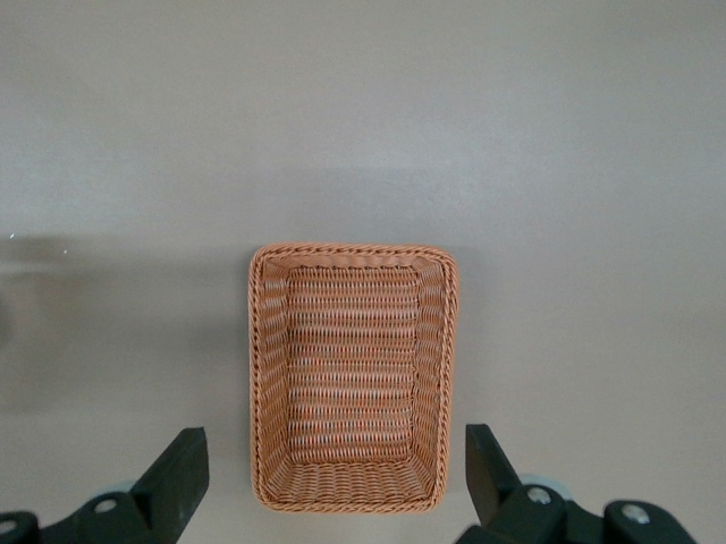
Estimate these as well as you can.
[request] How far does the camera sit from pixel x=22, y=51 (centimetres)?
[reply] 52.8
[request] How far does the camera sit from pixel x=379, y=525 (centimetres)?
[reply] 60.9
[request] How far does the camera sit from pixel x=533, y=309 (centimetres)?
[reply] 57.9
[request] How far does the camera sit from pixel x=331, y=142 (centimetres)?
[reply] 54.7
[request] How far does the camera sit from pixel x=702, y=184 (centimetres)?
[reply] 55.9
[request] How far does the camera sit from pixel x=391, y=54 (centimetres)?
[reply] 53.4
